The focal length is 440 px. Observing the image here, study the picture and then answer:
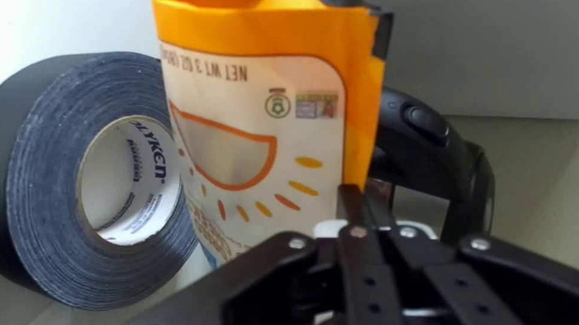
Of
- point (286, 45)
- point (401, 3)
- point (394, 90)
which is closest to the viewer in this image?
point (286, 45)

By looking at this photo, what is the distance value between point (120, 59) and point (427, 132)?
0.625ft

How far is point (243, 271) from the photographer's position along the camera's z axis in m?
0.106

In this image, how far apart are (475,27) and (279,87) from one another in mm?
279

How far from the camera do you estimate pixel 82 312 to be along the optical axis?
29.8cm

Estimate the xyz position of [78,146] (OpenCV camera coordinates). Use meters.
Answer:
(-0.114, -0.009, 0.232)

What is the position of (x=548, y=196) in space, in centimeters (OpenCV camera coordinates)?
(34.0, 4.5, 58.5)

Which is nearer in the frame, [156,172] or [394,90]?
[394,90]

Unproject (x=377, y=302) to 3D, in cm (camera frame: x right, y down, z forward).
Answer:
(1.8, 2.9, 9.0)

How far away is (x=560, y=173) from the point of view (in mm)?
578

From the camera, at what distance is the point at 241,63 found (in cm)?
15.7

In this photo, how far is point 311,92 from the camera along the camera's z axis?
157 millimetres

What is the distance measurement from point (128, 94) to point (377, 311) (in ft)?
0.696

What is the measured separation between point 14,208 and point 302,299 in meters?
0.164

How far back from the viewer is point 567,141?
0.574 meters

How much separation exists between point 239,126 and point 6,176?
12.4 centimetres

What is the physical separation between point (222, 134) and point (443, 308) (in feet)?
0.362

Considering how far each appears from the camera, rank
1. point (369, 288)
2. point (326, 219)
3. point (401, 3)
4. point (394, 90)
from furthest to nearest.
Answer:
point (401, 3) → point (394, 90) → point (326, 219) → point (369, 288)

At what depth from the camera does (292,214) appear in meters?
0.184

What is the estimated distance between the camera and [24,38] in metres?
0.247

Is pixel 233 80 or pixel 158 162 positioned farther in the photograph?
pixel 158 162

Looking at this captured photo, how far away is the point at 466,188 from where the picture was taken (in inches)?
12.16

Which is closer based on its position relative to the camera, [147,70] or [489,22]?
[147,70]
